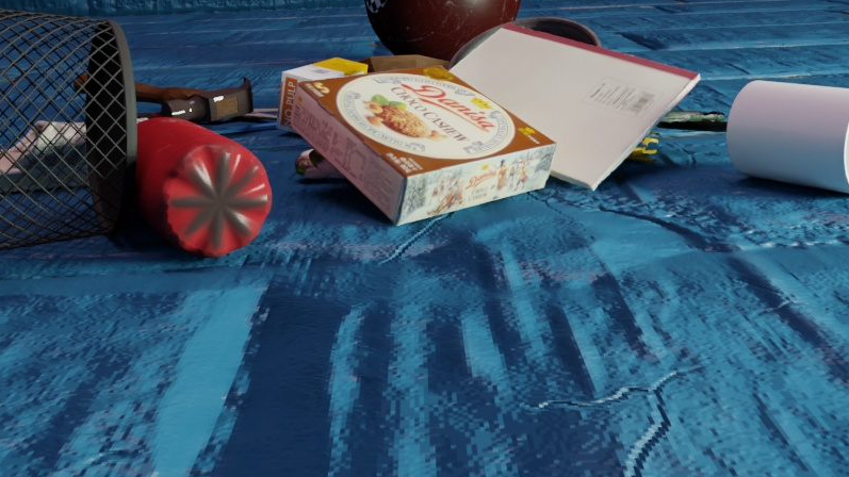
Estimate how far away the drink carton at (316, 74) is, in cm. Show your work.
Opposite edges: (279, 128), (365, 63)
True size across the line of sight: about 11.2 cm
Size in pixels = sqrt((365 - 279)^2 + (128 - 63)^2) = 108 px
Focal length: about 980 px
Depth = focal length * true size / size in pixels = 980 * 11.2 / 108 = 101.6 cm
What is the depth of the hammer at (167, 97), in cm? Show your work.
Opposite edges: (74, 87), (252, 91)
True size across the line of sight: about 19.7 cm
Size in pixels = sqrt((252 - 74)^2 + (91 - 87)^2) = 178 px
Depth = focal length * true size / size in pixels = 980 * 19.7 / 178 = 108.5 cm
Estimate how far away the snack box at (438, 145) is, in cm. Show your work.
Opposite edges: (296, 90), (547, 178)
True size across the line of sight: about 20.0 cm
Size in pixels = sqrt((547 - 296)^2 + (178 - 90)^2) = 266 px
Depth = focal length * true size / size in pixels = 980 * 20.0 / 266 = 73.7 cm
